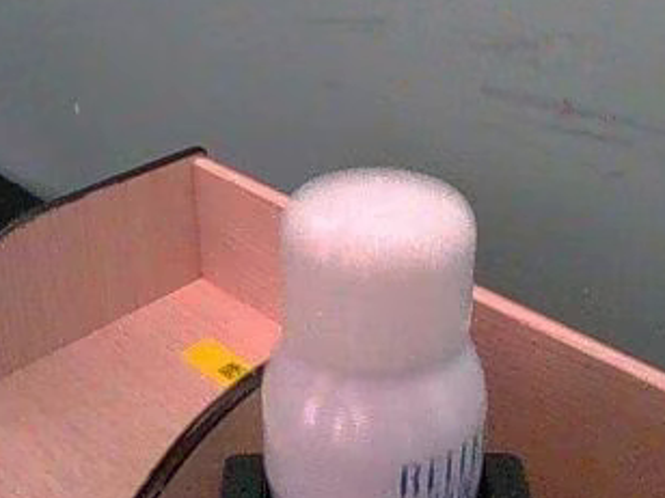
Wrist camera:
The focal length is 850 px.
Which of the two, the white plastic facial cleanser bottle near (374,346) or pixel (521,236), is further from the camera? Pixel (521,236)
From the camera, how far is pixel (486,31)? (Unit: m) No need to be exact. ~0.31 m
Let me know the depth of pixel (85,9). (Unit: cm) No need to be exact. ~47 cm
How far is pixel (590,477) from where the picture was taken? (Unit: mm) ~239 mm
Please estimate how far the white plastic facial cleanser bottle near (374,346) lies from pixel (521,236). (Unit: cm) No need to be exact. ~22 cm
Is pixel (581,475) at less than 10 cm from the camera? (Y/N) N
